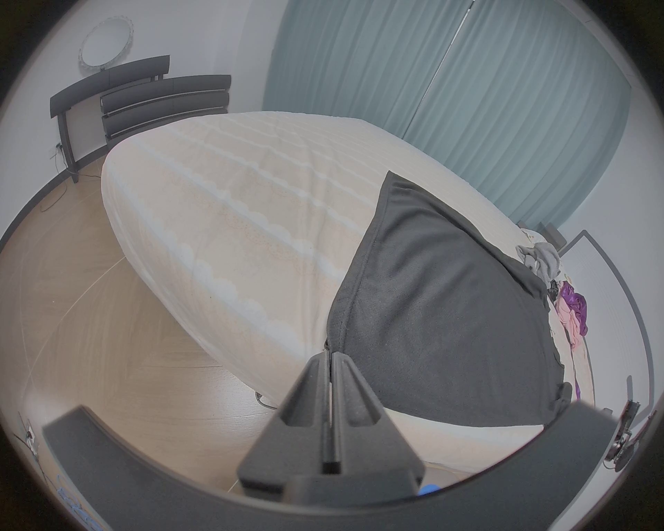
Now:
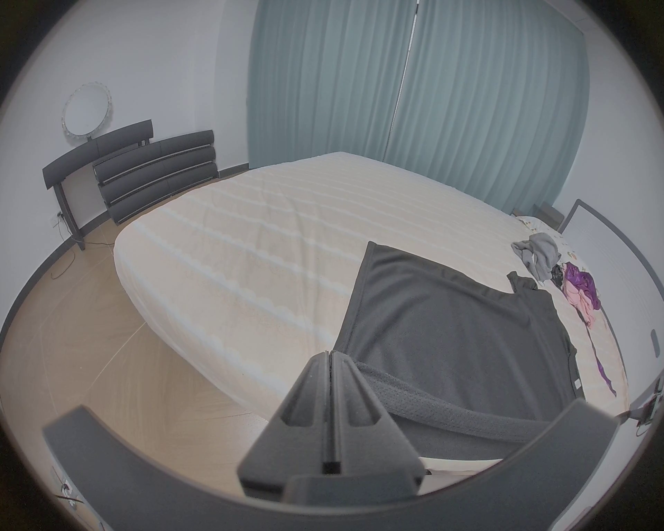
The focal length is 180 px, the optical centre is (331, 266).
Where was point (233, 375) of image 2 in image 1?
[198, 299]
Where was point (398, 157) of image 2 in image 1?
[418, 139]
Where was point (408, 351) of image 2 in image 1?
[422, 306]
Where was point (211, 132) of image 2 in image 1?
[228, 77]
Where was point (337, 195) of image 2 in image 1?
[355, 148]
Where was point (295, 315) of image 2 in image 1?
[293, 237]
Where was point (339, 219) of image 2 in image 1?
[355, 166]
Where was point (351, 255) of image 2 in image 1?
[364, 198]
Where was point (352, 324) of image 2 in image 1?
[361, 261]
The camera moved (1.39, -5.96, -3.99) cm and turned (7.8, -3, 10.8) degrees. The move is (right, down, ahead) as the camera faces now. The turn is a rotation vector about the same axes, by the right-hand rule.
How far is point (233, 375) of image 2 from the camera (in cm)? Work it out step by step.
Same point in image 1: (198, 299)
Lens distortion: too large to triangulate
Depth ≈ 17.1 cm
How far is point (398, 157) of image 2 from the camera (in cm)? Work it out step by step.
Same point in image 1: (418, 139)
Lens distortion: too large to triangulate
Depth ≈ 137.0 cm
